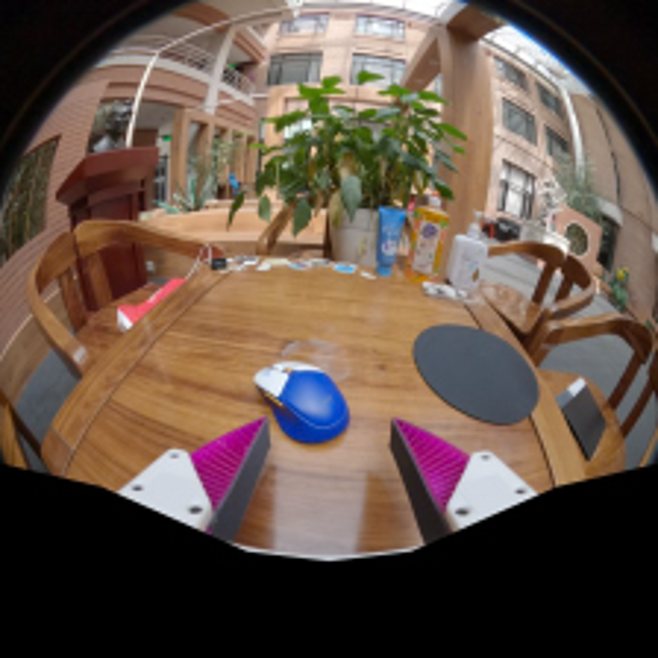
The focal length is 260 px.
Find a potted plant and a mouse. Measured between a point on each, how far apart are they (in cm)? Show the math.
Potted plant: pixel (336, 163), depth ≈ 83.3 cm
Mouse: pixel (304, 400), depth ≈ 21.3 cm
Offset across the image ≈ 69.2 cm
Depth offset = 83.3 − 21.3 = 62.0 cm
Distance = √(offset across the image² + depth offset²) = √(69.2² + 62.0²) = 92.9 cm
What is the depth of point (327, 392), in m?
0.224
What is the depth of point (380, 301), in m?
0.469
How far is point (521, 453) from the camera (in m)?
0.194
